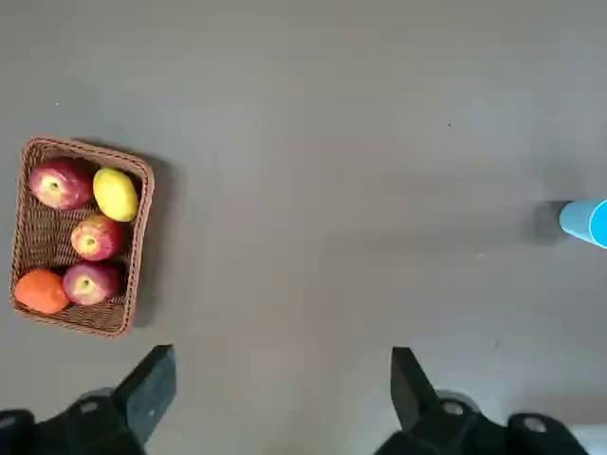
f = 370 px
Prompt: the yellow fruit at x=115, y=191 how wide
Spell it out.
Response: Six centimetres.

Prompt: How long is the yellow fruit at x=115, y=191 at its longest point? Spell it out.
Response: Nine centimetres.

